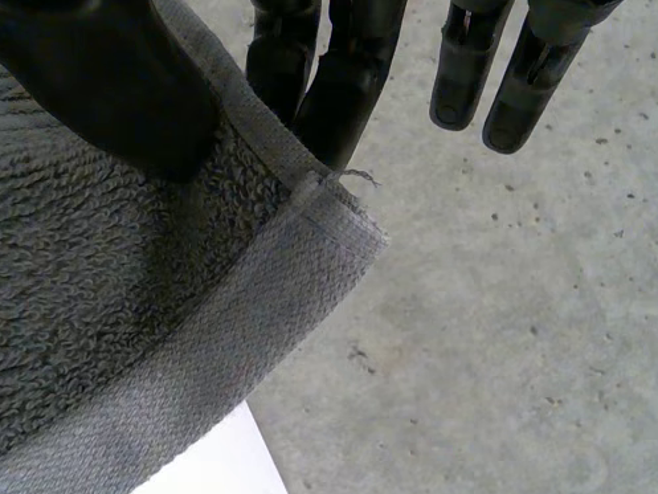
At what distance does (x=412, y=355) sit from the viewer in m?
0.447

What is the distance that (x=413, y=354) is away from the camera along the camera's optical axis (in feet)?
1.465

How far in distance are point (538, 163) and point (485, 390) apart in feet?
0.645

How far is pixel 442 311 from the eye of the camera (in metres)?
0.448

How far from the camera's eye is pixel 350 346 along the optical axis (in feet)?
1.481

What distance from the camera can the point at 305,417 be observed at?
44.8 centimetres

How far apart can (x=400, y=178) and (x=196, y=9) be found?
9.89 inches

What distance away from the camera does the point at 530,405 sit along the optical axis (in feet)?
1.427

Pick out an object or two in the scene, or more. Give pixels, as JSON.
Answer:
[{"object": "towel", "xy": [40, 337]}]

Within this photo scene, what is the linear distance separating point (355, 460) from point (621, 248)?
284mm

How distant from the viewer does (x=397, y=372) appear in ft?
1.463

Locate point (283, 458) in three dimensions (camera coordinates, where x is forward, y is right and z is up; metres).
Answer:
(0.446, -0.039, -0.185)

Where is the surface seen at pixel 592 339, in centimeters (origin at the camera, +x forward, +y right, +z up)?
(43.7, 21.6, -7.7)

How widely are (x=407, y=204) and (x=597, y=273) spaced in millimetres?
166

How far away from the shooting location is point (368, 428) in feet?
1.454
